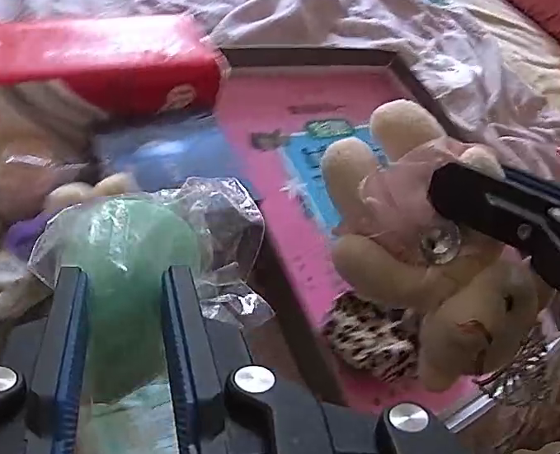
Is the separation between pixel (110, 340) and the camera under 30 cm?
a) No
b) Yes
b
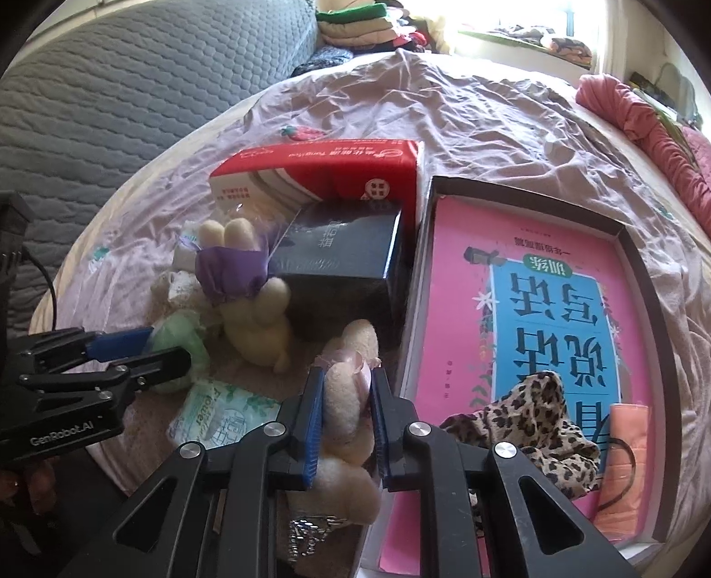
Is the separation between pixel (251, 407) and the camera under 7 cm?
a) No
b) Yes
a
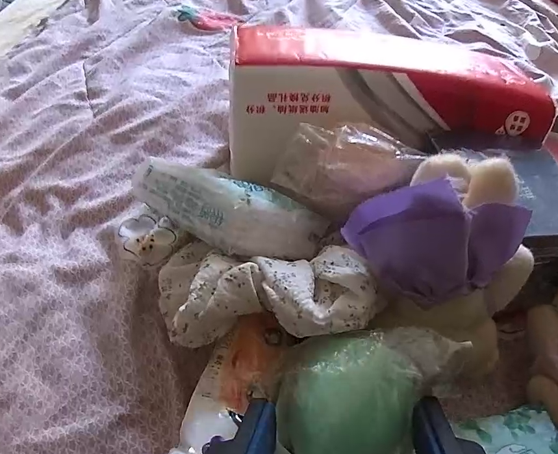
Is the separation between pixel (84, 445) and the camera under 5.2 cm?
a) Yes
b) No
b
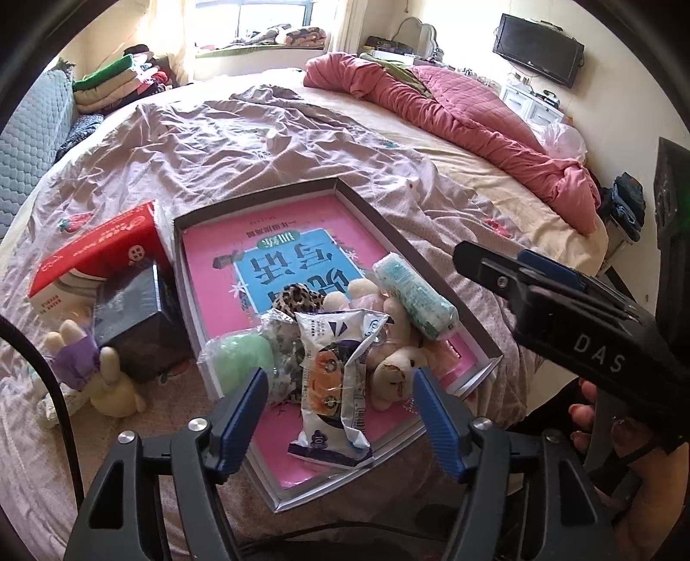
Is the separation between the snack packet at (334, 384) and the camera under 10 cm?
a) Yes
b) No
b
